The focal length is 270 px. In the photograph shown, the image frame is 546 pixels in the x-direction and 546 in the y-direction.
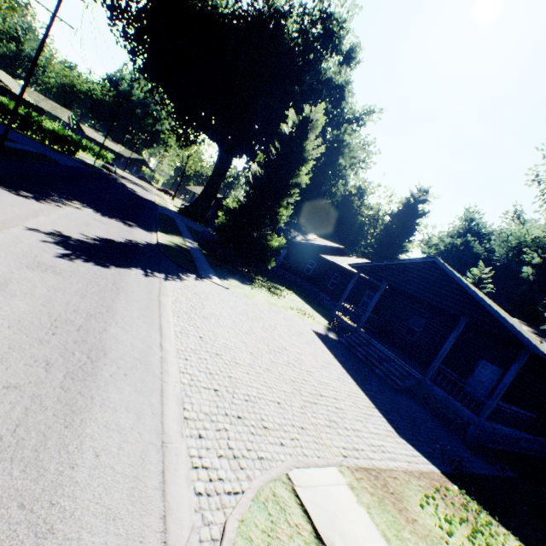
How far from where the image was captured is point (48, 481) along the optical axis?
112 inches

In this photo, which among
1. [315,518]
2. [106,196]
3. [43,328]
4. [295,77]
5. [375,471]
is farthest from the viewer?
[295,77]

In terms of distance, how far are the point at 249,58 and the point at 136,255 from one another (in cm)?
3119

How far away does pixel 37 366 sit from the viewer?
4070mm

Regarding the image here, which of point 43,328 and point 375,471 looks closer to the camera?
point 43,328

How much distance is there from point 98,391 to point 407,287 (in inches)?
610

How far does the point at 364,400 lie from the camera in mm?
9578

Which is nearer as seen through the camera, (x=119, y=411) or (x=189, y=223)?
(x=119, y=411)

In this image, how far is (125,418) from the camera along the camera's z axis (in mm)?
4008

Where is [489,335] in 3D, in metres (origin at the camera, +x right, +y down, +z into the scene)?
(11.70, 3.39, 14.77)

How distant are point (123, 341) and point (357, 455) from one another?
18.9 feet

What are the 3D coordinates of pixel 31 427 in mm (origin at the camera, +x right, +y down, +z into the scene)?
(-2872, 1839, 3242)

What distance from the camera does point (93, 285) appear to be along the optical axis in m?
7.27

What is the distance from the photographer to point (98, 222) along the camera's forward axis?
44.4 ft

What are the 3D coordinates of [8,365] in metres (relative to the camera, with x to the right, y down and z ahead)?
(-3.72, 1.30, 3.84)

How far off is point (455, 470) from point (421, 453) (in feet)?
3.84

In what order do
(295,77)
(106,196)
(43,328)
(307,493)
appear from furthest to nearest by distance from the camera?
(295,77)
(106,196)
(43,328)
(307,493)

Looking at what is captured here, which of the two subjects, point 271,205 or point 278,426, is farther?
point 271,205

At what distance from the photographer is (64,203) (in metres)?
13.5

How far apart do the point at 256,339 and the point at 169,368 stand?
4.41m

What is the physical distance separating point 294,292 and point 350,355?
41.9 feet

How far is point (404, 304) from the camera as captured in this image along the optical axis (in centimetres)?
2089

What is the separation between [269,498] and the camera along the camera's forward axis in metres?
3.89
